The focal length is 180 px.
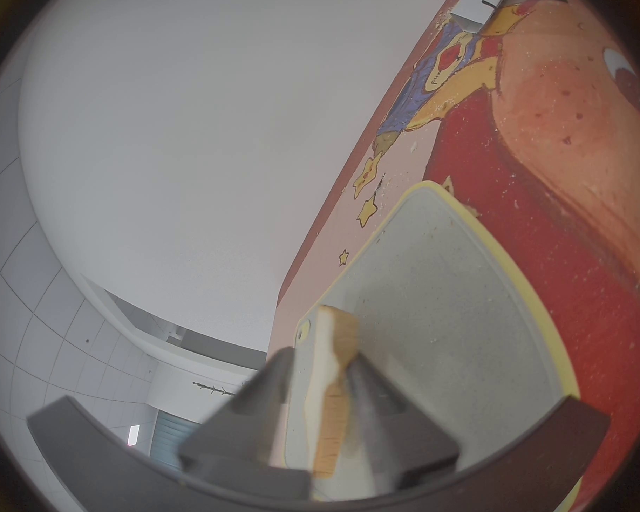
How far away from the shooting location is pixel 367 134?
27.0 cm

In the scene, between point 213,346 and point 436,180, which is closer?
point 436,180

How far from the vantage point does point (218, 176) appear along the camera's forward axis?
377mm

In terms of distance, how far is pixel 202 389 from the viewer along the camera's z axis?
3153 millimetres

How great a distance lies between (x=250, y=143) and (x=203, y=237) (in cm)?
32.5

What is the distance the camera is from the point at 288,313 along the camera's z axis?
0.37m

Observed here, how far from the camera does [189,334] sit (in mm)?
2085

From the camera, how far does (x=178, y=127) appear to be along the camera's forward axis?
0.946ft

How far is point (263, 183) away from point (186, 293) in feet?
2.28

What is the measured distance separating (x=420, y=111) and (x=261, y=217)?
407 millimetres

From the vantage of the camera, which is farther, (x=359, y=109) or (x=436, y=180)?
(x=359, y=109)

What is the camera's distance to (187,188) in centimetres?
39.4

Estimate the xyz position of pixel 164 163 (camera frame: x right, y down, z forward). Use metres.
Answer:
(-0.395, -0.236, 0.341)

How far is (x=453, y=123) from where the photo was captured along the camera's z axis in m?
0.09

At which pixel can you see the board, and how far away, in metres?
(440,281), 0.075 metres

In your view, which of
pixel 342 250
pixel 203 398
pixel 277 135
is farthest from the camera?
pixel 203 398

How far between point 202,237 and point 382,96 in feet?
1.92

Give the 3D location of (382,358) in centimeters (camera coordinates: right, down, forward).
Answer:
(3.6, 5.8, 9.2)

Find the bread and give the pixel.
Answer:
(332, 364)
